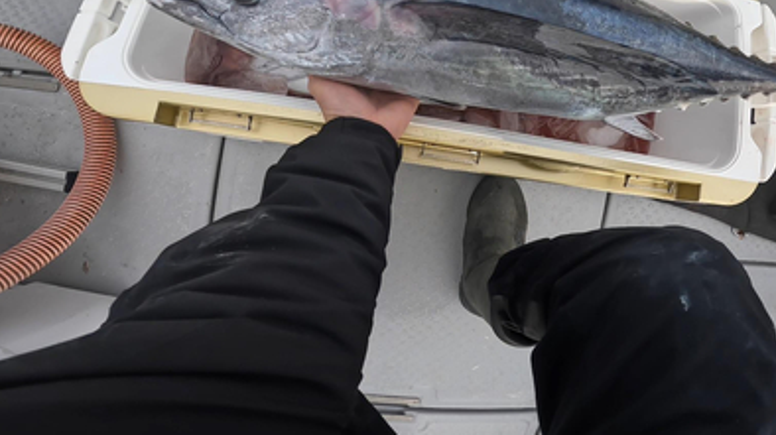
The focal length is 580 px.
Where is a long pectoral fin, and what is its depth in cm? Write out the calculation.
Pixel: (558, 48)
Opposite edges: (400, 4), (711, 95)
Apparent size = √((711 − 400)² + (95 − 4)²) = 324 px
True size ≈ 41.6 cm
Depth = focal length × true size ÷ apparent size = 580 × 41.6 ÷ 324 = 74.5 cm
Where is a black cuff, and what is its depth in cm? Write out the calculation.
Pixel: (363, 132)
Opposite edges: (327, 123), (400, 148)
Apparent size = √((400 − 327)² + (148 − 123)²) = 77 px
True size ≈ 9.3 cm
Depth = focal length × true size ÷ apparent size = 580 × 9.3 ÷ 77 = 70.1 cm
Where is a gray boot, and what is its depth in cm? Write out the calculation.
Pixel: (489, 237)
Opposite edges: (471, 311), (507, 178)
Apparent size = √((507 − 471)² + (311 − 178)²) = 138 px
True size ≈ 23.8 cm
Depth = focal length × true size ÷ apparent size = 580 × 23.8 ÷ 138 = 100.0 cm
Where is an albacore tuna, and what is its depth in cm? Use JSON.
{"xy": [469, 34], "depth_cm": 72.6}
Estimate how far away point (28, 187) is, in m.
1.012
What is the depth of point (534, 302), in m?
0.780
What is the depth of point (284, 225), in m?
0.594
